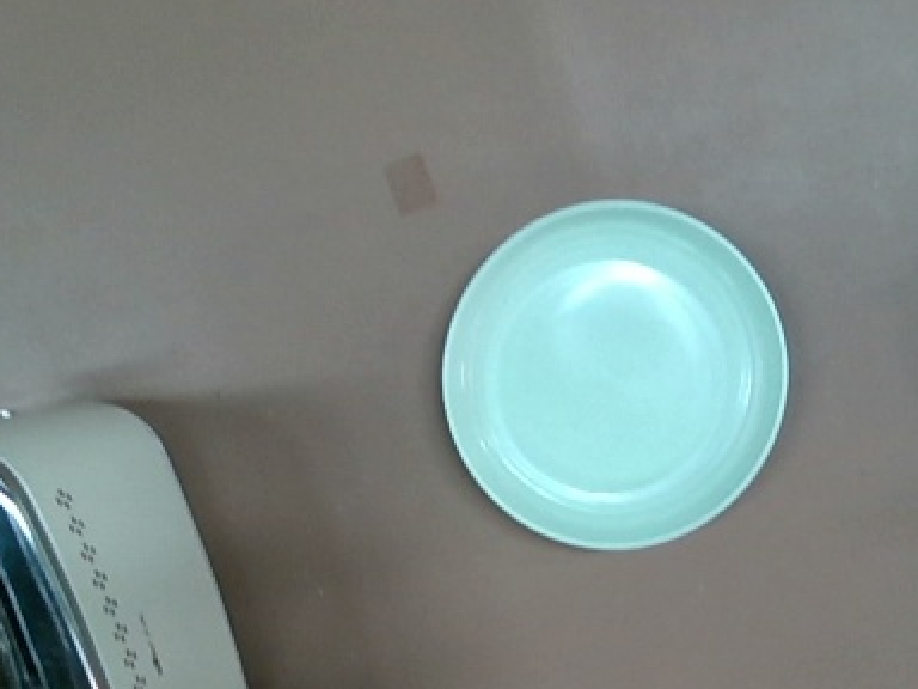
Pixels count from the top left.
Prompt: Distance of the toaster at [20, 558] from the lens? Round it.
Response: 38 cm

Prompt: Judging by the image, how wide do you think the plate at [615, 362] is? Round it.
Response: 20 cm

Prompt: please estimate depth for the plate at [615, 362]
Round it.
Response: 55 cm

